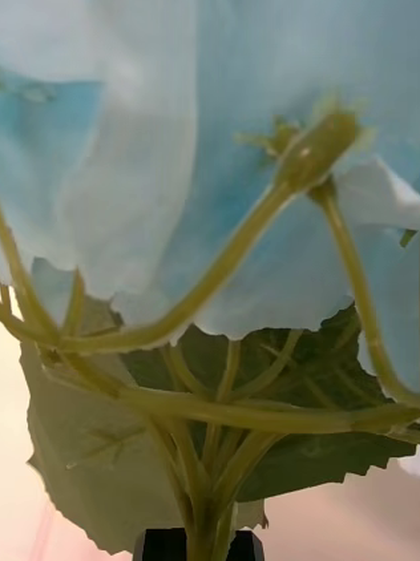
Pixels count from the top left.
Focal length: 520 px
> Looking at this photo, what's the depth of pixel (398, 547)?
33.3 centimetres.
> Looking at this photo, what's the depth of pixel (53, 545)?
32.5 centimetres.
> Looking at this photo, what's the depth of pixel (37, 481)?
33.7 centimetres.
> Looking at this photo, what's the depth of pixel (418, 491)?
34.4 centimetres.
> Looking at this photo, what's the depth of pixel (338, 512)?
34.0 centimetres.
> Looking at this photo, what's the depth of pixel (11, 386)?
35.8 centimetres.
